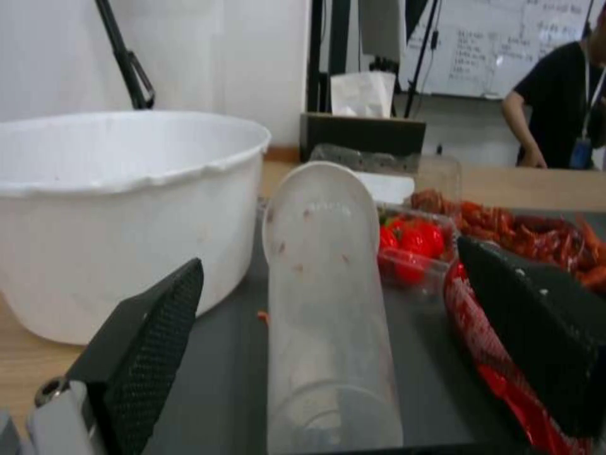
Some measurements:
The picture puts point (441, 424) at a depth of 17.0cm.
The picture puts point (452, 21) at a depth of 228.6cm.
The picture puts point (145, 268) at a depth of 18.5cm.
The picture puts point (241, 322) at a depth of 22.9cm.
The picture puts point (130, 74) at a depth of 47.6cm.
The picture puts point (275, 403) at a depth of 12.7cm.
